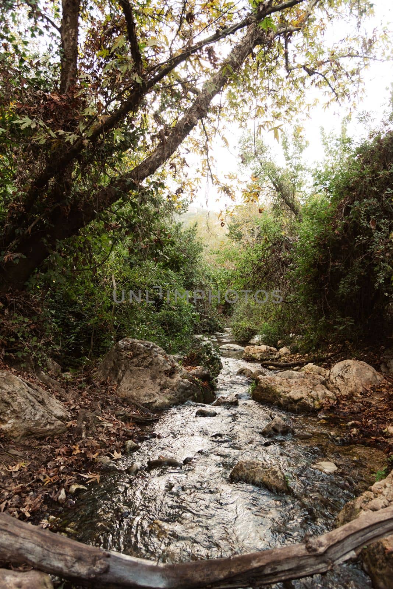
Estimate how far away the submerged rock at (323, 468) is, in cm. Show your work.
Edge pixels: (312, 464), (336, 471)
Actual span ≈ 31.6 cm
Apparent span = √((336 - 312)² + (471 - 464)²) = 25 px
Focal length ≈ 310 px
Depth = focal length × actual span / apparent span = 310 × 31.6 / 25 = 391.8 cm
